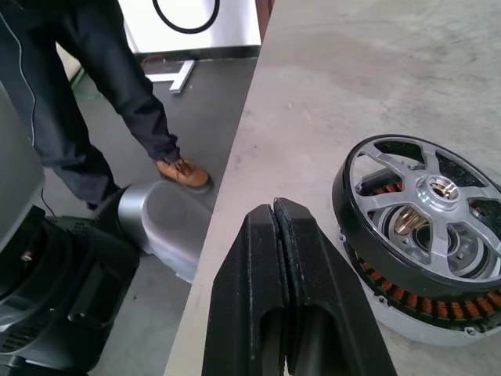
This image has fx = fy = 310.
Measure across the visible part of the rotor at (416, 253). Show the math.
Real size ≈ 9.7 cm
Opposite edges: (416, 138), (416, 340)
Size in pixels = 340 - 138 = 202 px
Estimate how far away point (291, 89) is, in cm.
28.2
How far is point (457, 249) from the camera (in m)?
0.137
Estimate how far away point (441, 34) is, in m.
0.299
